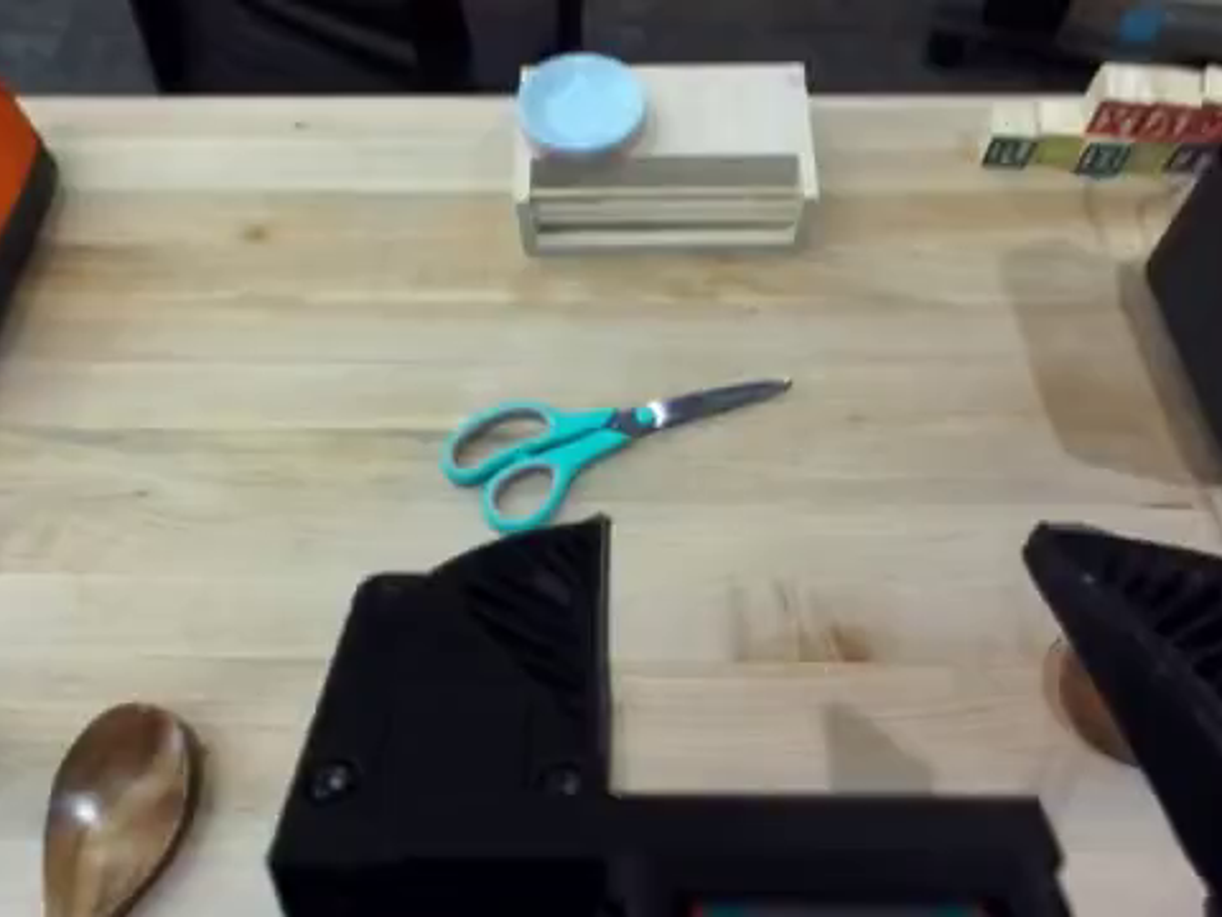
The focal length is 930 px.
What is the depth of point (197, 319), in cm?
58.9
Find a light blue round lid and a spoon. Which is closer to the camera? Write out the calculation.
Light blue round lid: at (584, 103), depth ≈ 57.0 cm
Spoon: at (120, 813), depth ≈ 44.6 cm
Compare the depths: 44.6 < 57.0
Answer: spoon
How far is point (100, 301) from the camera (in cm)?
59.7
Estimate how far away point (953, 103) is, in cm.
65.4
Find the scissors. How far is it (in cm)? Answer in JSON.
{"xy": [579, 436], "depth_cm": 53.7}
